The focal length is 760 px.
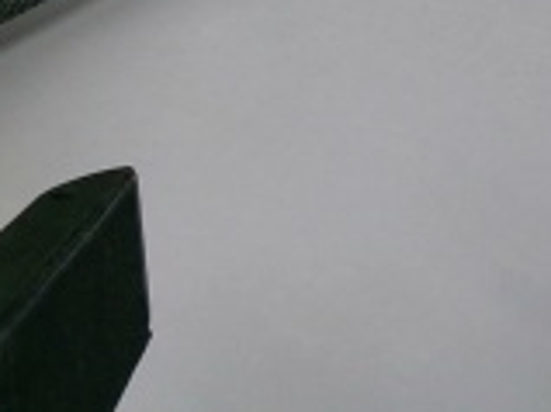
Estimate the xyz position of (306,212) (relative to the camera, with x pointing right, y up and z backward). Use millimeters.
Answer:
(10, -2, -223)

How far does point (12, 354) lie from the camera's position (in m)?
0.068

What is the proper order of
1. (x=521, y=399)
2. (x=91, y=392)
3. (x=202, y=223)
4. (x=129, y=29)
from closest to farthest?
(x=91, y=392), (x=521, y=399), (x=202, y=223), (x=129, y=29)

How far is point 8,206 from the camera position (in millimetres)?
241

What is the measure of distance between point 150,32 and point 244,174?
93 mm

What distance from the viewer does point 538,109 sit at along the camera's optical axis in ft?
0.791

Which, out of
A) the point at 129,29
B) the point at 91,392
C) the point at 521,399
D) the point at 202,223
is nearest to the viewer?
the point at 91,392

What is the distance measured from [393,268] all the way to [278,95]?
8.5 cm

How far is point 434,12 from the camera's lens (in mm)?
287

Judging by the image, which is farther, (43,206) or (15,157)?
(15,157)

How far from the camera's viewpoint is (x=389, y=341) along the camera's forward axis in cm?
19.0

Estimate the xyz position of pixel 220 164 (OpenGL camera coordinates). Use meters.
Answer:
(-0.017, 0.013, -0.242)

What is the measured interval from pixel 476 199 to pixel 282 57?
3.84 inches

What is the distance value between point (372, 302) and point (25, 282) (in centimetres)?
13.5

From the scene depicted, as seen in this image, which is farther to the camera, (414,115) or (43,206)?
(414,115)

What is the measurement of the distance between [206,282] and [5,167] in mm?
87

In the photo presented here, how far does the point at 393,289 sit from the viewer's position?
20.1cm

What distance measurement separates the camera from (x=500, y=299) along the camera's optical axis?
194 mm

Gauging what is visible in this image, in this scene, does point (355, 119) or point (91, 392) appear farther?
point (355, 119)

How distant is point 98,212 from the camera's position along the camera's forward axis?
87mm

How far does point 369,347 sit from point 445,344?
19mm

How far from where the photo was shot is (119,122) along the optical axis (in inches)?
10.32

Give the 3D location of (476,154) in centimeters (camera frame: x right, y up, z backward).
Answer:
(6.3, 1.6, -23.1)
